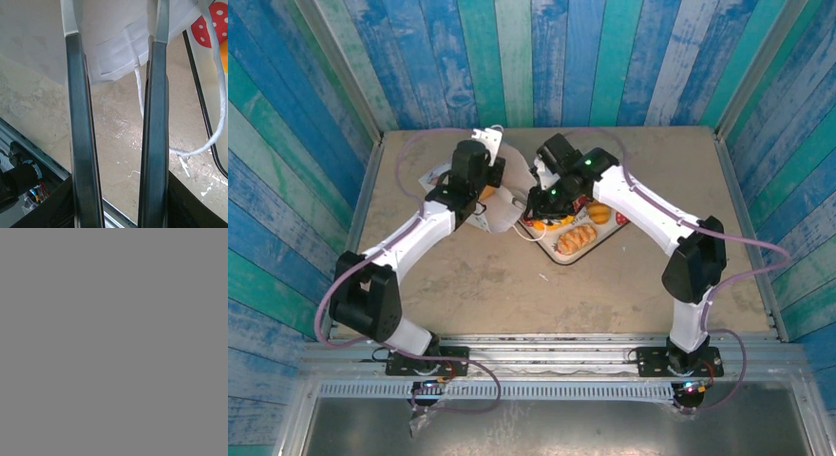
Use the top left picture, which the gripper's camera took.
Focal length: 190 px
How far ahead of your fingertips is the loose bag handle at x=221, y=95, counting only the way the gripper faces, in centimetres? 13.0 cm.
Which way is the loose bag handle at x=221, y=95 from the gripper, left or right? Right.
